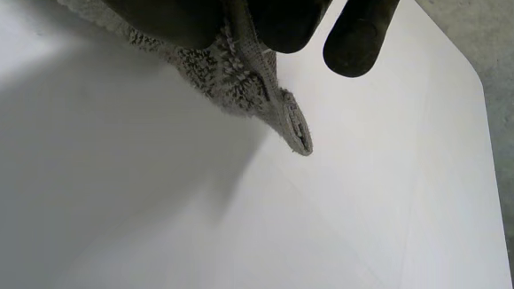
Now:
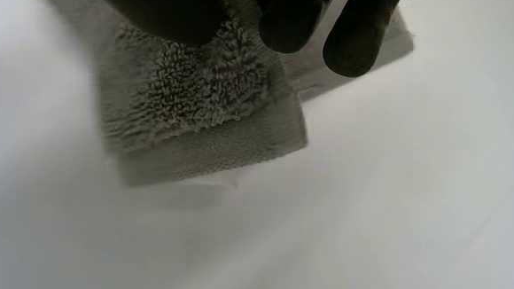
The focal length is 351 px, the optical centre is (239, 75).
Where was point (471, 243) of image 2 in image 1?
[413, 187]
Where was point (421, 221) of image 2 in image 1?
[370, 180]
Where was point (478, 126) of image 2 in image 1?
[378, 74]
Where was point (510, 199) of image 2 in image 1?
[422, 135]
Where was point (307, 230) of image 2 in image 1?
[266, 235]
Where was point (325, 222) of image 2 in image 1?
[282, 217]
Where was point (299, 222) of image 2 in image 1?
[253, 230]
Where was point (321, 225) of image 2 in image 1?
[279, 223]
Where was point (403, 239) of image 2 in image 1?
[362, 207]
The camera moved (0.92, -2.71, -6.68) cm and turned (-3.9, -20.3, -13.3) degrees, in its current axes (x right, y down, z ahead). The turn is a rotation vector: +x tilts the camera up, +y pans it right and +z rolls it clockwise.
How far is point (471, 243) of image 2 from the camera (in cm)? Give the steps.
In image 1: (413, 187)
Lens distortion: small
Without the rotation = (413, 187) rotated by (3.9, 20.3, 13.3) degrees = (560, 251)
Parallax in x = 560 − 471 = 89 px
Pixels from centre = 560 − 239 = 321 px
Depth = (focal length × move right − pixels from centre × move ahead) ÷ parallax = (351 × 0.92 − 321 × (-6.68)) ÷ 89 = (322.92 − (-2144.28)) ÷ 89 = 2467.2 ÷ 89 = 27.7 cm
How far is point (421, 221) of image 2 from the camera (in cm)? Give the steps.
In image 1: (370, 180)
Lens distortion: small
Without the rotation = (370, 180) rotated by (3.9, 20.3, 13.3) degrees = (501, 222)
Parallax in x = 501 − 421 = 80 px
Pixels from centre = 501 − 239 = 262 px
Depth = (focal length × move right − pixels from centre × move ahead) ÷ parallax = (351 × 0.92 − 262 × (-6.68)) ÷ 80 = (322.92 − (-1750.16)) ÷ 80 = 2073.08 ÷ 80 = 25.9 cm
